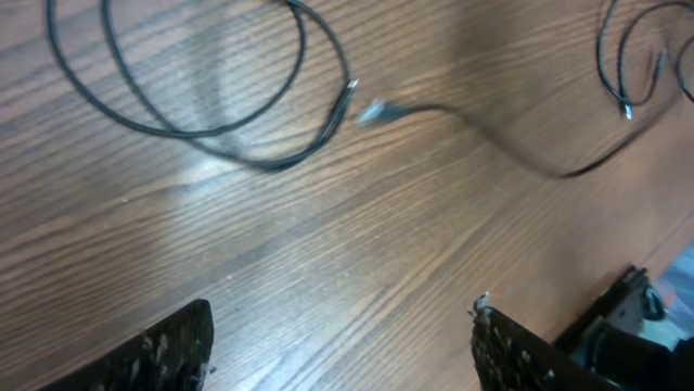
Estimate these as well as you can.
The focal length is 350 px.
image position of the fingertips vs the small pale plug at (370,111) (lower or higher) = lower
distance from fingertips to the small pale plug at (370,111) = 237mm
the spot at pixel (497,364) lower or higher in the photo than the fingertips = lower
